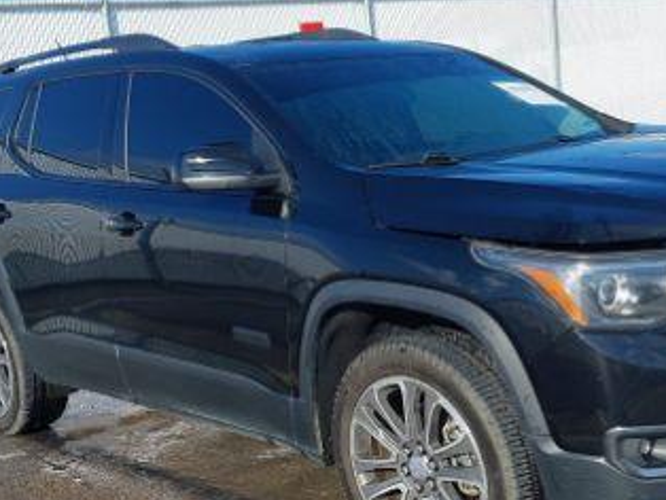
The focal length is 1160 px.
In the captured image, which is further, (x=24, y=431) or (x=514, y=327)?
(x=24, y=431)

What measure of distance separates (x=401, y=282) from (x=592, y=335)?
0.64m

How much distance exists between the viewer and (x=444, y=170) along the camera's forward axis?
12.3 ft

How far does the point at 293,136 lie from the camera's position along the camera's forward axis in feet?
13.1

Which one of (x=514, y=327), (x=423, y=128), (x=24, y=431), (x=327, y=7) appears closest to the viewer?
(x=514, y=327)

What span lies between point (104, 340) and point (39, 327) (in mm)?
602

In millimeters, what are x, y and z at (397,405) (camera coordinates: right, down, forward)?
(204, 492, 3629)

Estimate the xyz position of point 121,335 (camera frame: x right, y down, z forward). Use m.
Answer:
(-0.86, 0.35, 4.74)

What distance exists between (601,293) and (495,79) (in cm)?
204

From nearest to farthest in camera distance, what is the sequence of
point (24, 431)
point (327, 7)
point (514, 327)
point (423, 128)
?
point (514, 327), point (423, 128), point (24, 431), point (327, 7)

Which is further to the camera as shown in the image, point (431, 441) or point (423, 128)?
point (423, 128)

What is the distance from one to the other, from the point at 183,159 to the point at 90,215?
98 centimetres

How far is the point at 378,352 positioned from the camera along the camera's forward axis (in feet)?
11.8

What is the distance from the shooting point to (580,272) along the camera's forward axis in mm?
3080

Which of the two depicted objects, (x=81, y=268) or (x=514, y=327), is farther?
(x=81, y=268)

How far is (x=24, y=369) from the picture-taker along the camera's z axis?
564 centimetres

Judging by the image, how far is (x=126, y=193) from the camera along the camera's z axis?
4.62 meters

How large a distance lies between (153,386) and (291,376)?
3.02 ft

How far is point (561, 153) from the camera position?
13.2 feet

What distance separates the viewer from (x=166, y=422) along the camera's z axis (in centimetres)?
594

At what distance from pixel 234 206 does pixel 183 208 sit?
302mm

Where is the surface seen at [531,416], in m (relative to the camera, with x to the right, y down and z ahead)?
(0.55, 0.46, 3.19)

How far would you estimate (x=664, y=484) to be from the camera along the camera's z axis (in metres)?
3.02
